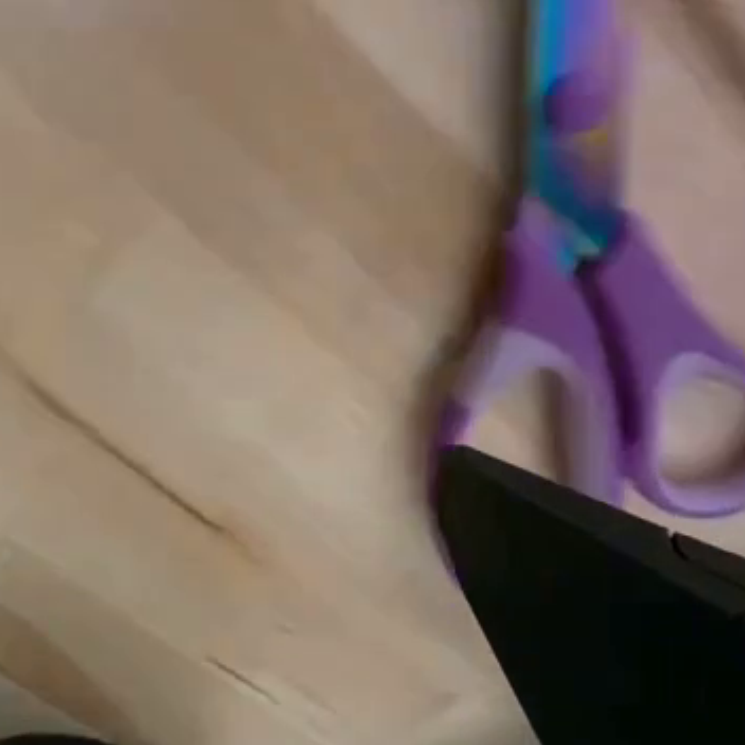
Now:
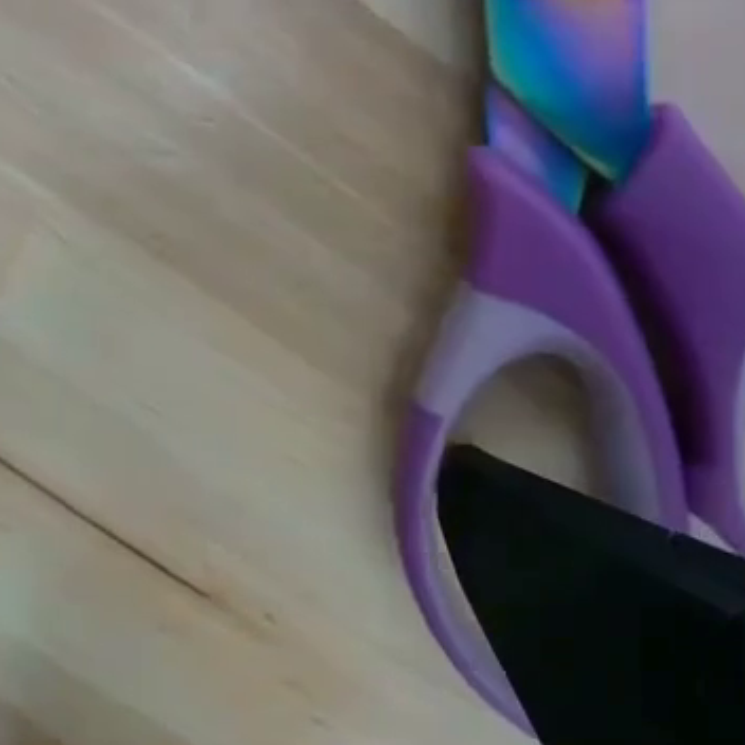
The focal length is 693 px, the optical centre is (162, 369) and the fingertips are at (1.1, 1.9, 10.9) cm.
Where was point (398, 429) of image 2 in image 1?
[428, 418]
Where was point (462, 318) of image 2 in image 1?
[490, 343]
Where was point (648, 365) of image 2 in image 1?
[608, 376]
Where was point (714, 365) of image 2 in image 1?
[646, 375]
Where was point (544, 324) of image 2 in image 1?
[549, 351]
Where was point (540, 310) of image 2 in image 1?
[546, 340]
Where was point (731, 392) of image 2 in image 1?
[654, 393]
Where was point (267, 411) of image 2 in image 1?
[305, 392]
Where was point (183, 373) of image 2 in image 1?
[239, 356]
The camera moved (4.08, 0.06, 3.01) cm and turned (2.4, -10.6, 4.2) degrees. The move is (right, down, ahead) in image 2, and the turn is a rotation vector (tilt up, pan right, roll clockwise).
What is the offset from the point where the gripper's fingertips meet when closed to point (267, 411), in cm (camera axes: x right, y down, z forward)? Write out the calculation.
Same point in image 1: (305, 392)
Lens distortion: small
Corrected for the turn = (305, 392) rotated by (-2.4, 10.6, -4.2) degrees = (449, 407)
Parallax in x = 449 − 267 = 182 px
Pixels from centre = 449 − 162 = 287 px
Depth = (focal length × move right − pixels from centre × move ahead) ÷ parallax = (693 × 4.08 − 287 × 3.01) ÷ 182 = (2827.44 − 863.87) ÷ 182 = 1963.57 ÷ 182 = 10.8 cm
Right of the camera = (x − centre x) × depth ÷ focal length = (267 − 162) × 10.8 ÷ 693 = 1.6 cm
Down from the camera = (y − centre y) × depth ÷ focal length = (411 − 369) × 10.8 ÷ 693 = 0.7 cm
From the fingertips = (right, down, depth) − fingertips = (1.6, 0.7, 10.8) − (1.1, 1.9, 10.9) = (0.5, -1.2, -0.1) cm
Between the fingers? maybe
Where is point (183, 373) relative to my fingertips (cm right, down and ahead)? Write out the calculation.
Same point in image 1: (239, 356)
Lens distortion: small
Corrected for the turn = (239, 356) rotated by (-2.4, 10.6, -4.2) degrees = (373, 374)
Parallax in x = 373 − 183 = 190 px
Pixels from centre = 373 − 162 = 211 px
Depth = (focal length × move right − pixels from centre × move ahead) ÷ parallax = (693 × 4.08 − 211 × 3.01) ÷ 190 = (2827.44 − 635.11) ÷ 190 = 2192.33 ÷ 190 = 11.5 cm
Right of the camera = (x − centre x) × depth ÷ focal length = (183 − 162) × 11.5 ÷ 693 = 0.3 cm
Down from the camera = (y − centre y) × depth ÷ focal length = (373 − 369) × 11.5 ÷ 693 = 0.1 cm
From the fingertips = (right, down, depth) − fingertips = (0.3, 0.1, 11.5) − (1.1, 1.9, 10.9) = (-0.8, -1.8, 0.6) cm
Between the fingers? maybe
